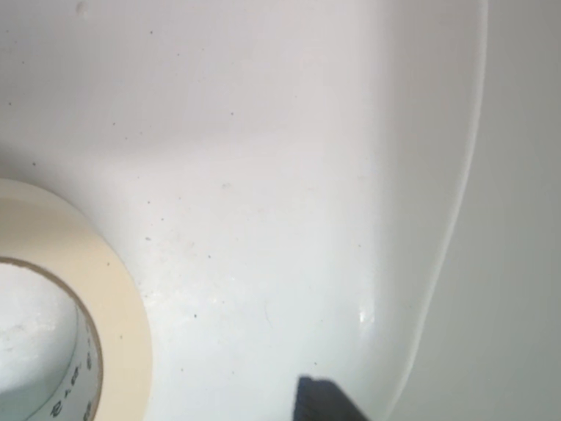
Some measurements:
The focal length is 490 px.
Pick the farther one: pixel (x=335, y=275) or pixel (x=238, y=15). Pixel (x=335, y=275).
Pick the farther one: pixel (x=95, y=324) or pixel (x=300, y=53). Pixel (x=300, y=53).
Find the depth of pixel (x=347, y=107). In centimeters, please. 24.8 centimetres.
